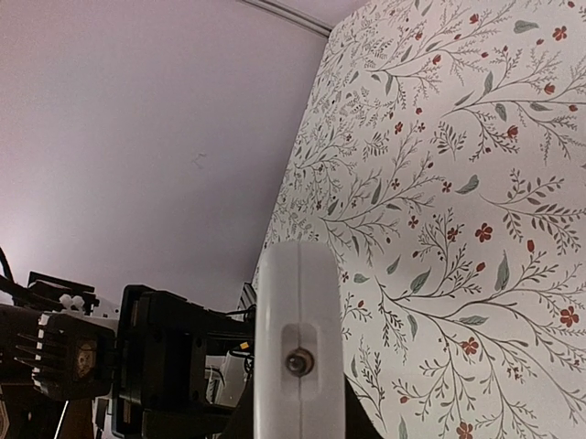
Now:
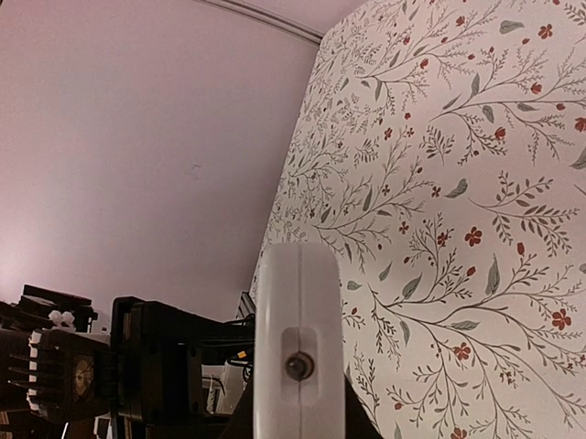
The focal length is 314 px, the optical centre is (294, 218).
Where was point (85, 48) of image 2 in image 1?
[92, 35]
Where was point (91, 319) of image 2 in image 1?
[93, 306]
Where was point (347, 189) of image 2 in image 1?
[355, 182]
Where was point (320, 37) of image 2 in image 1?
[329, 29]
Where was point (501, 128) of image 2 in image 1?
[513, 126]
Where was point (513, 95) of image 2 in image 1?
[526, 94]
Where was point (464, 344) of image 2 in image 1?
[472, 339]
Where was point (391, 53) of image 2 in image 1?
[403, 48]
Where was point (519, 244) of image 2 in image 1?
[529, 241]
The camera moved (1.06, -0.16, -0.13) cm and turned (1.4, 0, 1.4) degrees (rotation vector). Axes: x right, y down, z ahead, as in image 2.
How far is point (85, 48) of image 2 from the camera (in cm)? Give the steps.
Same point in image 1: (92, 35)
Lens distortion: too large to triangulate
Estimated depth ≈ 58.2 cm
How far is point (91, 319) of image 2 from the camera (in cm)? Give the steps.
Same point in image 1: (93, 306)
Lens distortion: too large to triangulate
Estimated depth ≈ 42.6 cm
